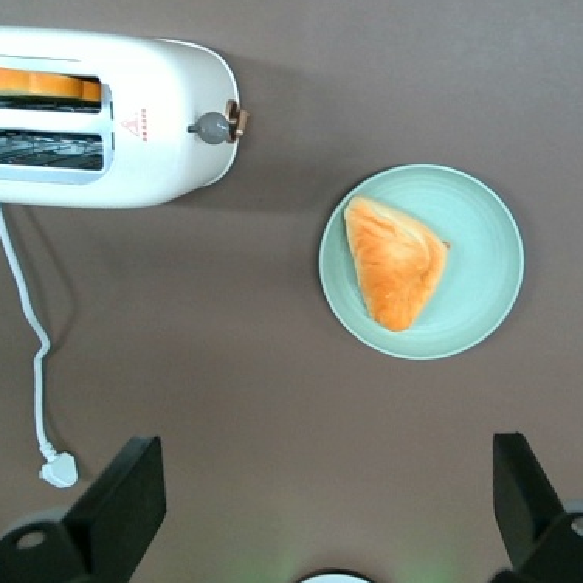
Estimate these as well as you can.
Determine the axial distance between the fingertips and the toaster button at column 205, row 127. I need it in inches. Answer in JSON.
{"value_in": 11.9}

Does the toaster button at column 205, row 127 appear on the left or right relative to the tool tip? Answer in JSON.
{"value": "left"}

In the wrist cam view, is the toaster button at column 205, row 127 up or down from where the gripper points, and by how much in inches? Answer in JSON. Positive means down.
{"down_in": -3.5}

